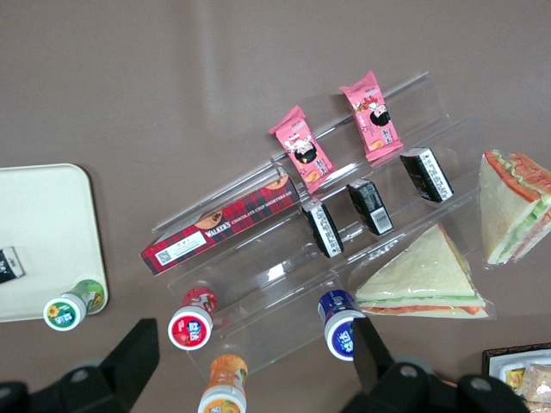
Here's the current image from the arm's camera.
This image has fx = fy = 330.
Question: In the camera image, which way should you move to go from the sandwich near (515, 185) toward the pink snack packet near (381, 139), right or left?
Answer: left

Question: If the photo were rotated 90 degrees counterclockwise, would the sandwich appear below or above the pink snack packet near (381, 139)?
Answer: above

